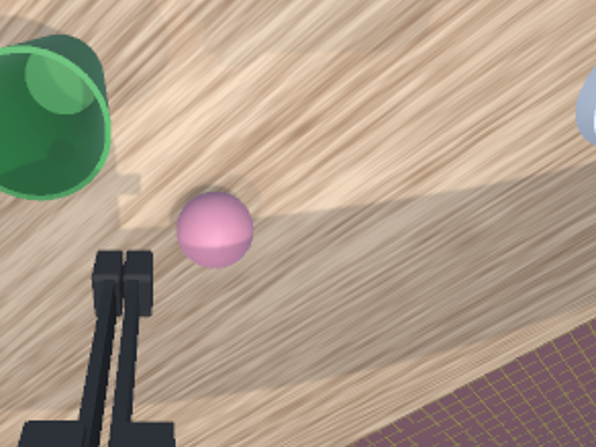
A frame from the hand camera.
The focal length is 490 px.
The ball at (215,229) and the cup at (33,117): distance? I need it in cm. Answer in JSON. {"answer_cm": 14.1}
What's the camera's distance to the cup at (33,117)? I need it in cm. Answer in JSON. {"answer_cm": 28.2}
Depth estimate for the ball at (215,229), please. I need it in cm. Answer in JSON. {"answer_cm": 32.8}
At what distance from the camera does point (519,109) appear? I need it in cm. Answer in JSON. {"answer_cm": 40.6}
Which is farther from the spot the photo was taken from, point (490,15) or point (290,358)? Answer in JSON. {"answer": "point (290,358)"}
